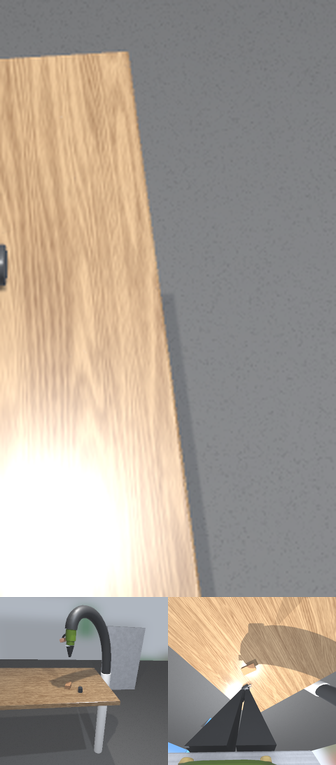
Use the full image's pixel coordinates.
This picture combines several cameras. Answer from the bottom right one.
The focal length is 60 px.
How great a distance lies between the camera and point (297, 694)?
4.637ft

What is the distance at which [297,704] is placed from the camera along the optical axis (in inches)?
60.23

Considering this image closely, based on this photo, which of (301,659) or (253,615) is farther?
(301,659)

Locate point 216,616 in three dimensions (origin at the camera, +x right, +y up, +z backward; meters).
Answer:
(-0.145, 0.259, -0.230)

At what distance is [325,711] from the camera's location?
1622mm

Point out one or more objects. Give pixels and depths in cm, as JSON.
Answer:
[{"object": "charger", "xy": [246, 687], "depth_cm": 31.3}, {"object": "box", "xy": [248, 669], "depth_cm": 28.1}]

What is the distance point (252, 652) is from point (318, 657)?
12.89 inches

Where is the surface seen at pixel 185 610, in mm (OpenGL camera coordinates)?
(-262, 278, -224)

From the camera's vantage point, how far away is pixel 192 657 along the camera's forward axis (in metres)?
0.287

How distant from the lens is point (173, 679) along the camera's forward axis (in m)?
1.279

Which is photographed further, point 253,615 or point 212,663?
point 212,663

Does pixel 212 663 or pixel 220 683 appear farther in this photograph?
pixel 220 683

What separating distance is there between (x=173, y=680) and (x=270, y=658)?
83.04 inches

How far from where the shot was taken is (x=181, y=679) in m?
1.272

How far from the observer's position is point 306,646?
26.7 centimetres

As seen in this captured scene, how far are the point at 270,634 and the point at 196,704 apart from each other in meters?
2.213

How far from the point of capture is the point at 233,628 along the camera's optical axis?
9.62 inches
